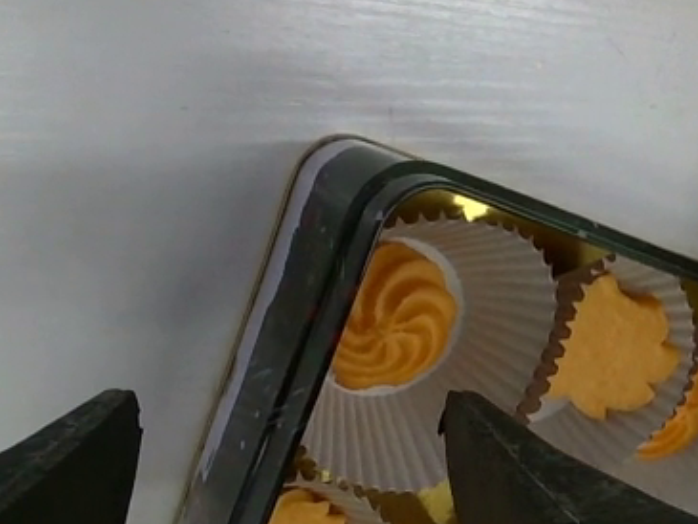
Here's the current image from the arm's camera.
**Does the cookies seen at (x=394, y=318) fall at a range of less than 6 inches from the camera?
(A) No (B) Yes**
(A) No

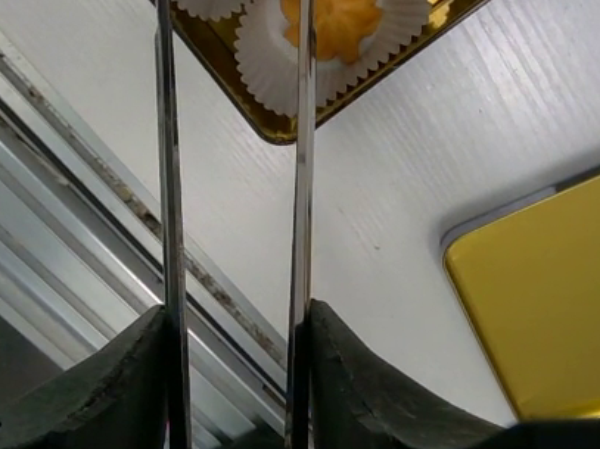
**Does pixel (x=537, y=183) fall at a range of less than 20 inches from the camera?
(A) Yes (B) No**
(A) Yes

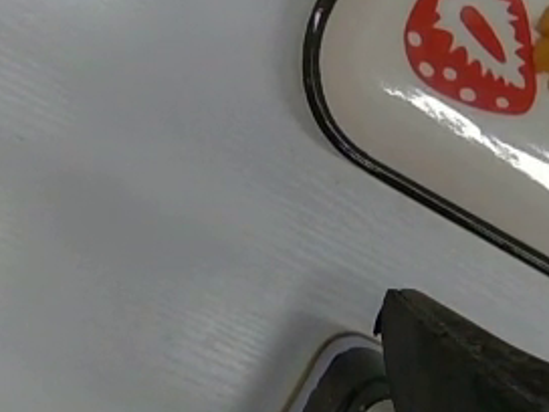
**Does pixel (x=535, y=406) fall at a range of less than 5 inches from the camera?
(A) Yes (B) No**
(A) Yes

